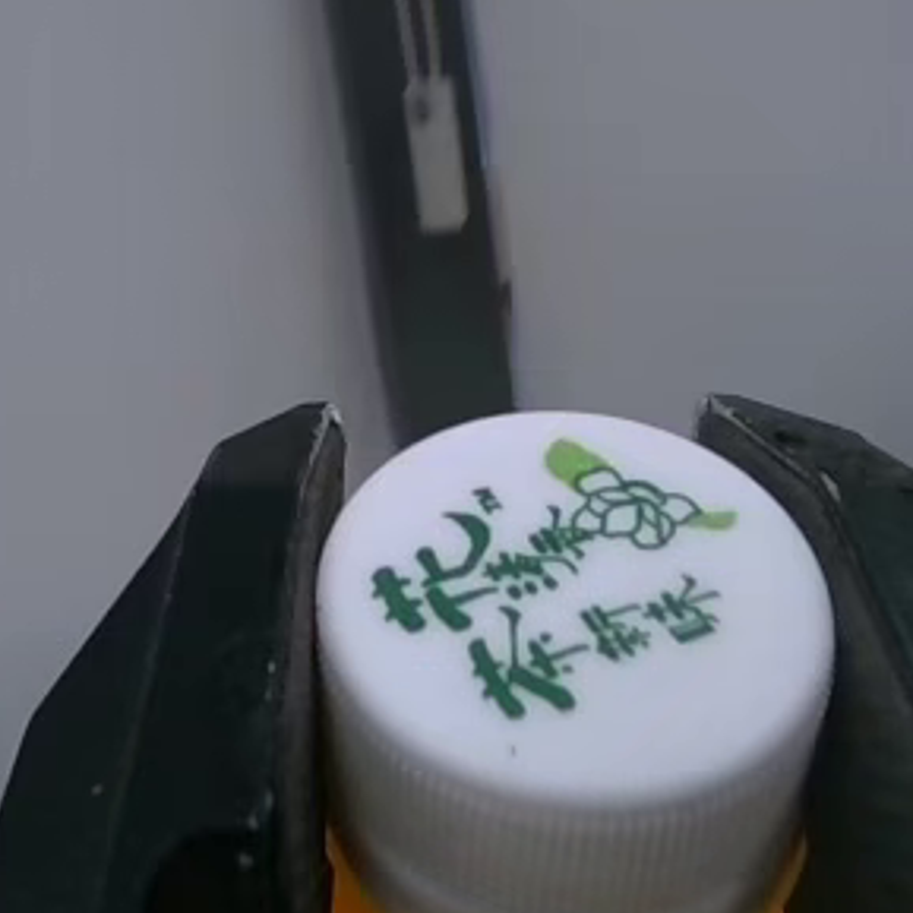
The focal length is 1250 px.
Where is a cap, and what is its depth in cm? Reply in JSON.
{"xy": [576, 617], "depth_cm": 7.2}
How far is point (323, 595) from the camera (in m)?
0.07
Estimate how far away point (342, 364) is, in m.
0.63
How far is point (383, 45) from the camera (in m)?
0.57
